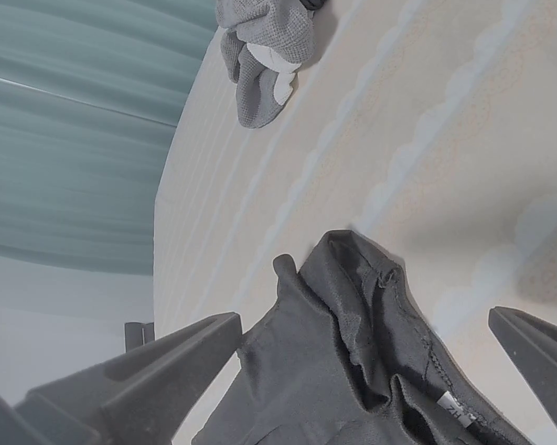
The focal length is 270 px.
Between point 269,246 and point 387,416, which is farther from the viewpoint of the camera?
point 269,246

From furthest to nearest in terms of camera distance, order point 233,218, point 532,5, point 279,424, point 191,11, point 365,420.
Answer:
point 191,11 > point 233,218 > point 279,424 > point 365,420 > point 532,5

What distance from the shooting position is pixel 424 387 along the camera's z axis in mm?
116

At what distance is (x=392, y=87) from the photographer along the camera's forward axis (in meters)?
0.149

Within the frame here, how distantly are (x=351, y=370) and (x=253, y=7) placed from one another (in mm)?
297

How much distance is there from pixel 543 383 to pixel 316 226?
6.76 inches

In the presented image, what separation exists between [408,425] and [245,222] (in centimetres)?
26.0

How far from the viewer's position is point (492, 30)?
3.47 inches

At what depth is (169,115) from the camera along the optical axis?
59.86 inches

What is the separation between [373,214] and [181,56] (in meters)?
1.512

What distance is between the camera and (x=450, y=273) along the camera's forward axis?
0.367 feet

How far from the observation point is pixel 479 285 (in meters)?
0.099

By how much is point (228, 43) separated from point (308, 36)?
6.84 inches

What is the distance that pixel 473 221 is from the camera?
103mm

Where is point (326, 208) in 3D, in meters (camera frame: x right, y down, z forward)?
(0.035, -0.010, 0.199)

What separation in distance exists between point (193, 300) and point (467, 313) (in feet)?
1.627

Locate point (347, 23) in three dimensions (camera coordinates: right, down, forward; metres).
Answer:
(0.053, -0.177, 0.198)

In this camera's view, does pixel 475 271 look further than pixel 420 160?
No

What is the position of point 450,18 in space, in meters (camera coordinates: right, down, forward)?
(0.095, -0.121, 0.110)

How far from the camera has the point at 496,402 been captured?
0.279 feet

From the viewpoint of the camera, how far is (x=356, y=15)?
18.8 centimetres

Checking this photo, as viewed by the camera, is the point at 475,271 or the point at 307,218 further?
the point at 307,218

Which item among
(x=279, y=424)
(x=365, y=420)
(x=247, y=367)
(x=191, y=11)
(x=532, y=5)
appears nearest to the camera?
(x=532, y=5)
